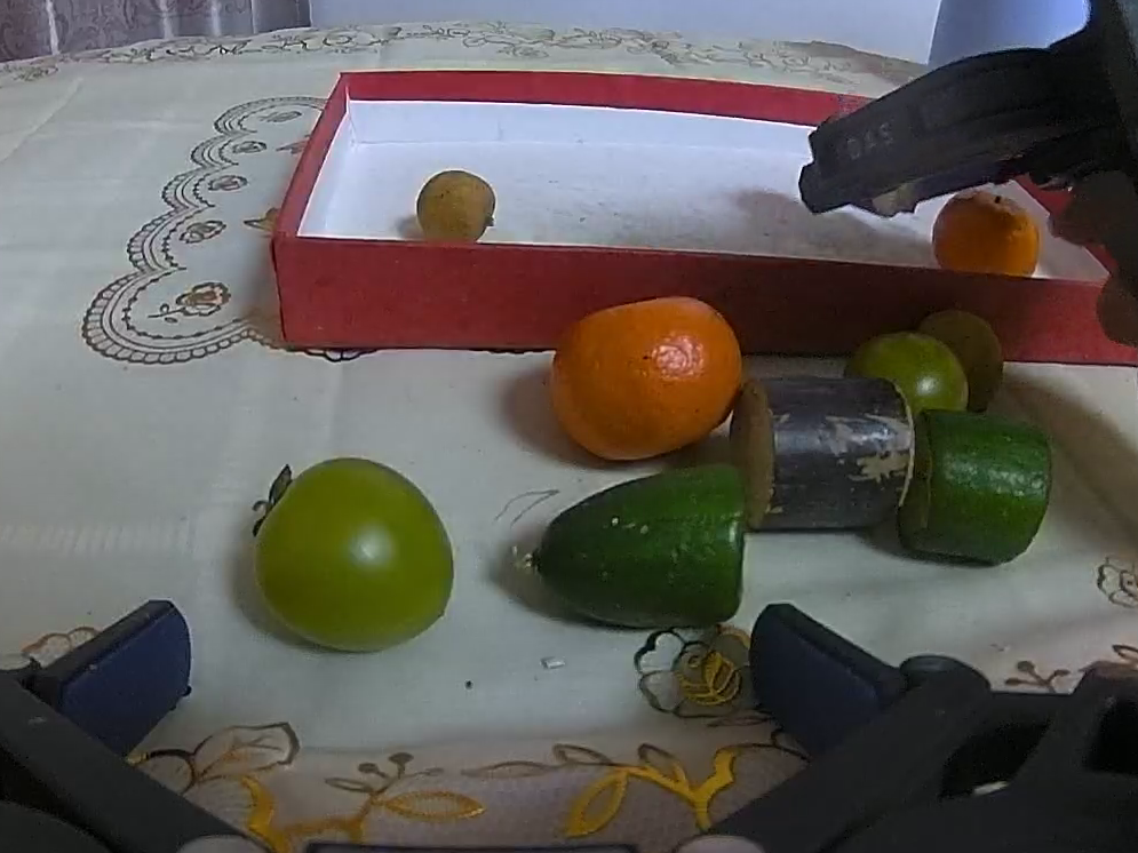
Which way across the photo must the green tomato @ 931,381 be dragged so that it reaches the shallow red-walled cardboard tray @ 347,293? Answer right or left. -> Left.
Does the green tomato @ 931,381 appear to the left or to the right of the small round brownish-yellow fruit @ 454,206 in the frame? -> Right.
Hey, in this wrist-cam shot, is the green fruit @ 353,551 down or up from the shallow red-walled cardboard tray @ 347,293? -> Down.
